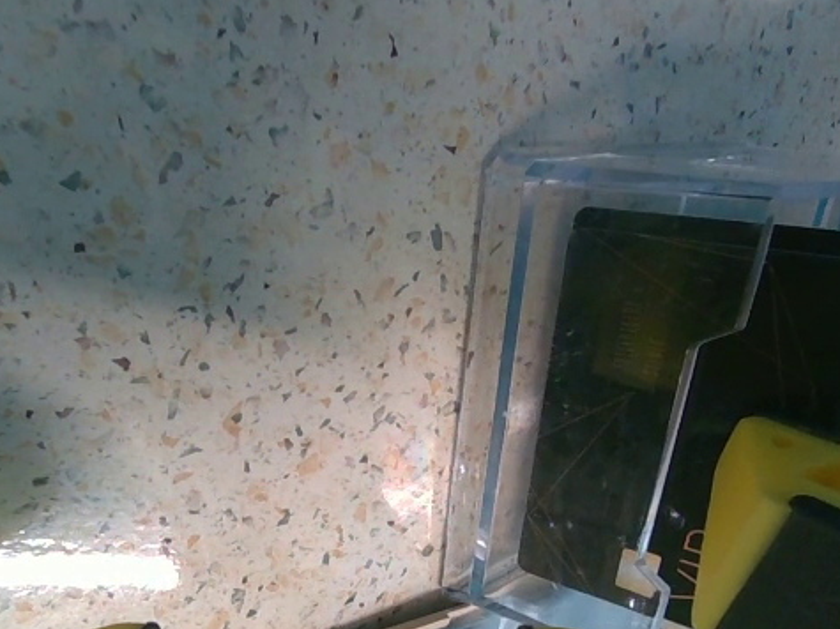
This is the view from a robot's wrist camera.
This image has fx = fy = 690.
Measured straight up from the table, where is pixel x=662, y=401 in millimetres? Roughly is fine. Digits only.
31
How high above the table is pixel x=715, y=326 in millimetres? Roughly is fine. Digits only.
36
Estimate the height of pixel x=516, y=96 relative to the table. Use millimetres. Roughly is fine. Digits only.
0
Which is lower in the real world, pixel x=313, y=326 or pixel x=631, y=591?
pixel x=313, y=326
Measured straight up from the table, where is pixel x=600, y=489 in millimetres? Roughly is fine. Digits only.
24
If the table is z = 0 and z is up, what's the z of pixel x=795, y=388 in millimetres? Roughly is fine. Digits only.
51
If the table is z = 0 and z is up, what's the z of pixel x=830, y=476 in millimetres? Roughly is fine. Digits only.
65
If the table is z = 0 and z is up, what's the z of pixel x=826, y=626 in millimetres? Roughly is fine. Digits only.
76
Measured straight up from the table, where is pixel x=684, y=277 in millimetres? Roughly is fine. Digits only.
29
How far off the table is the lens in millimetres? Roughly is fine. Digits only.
97
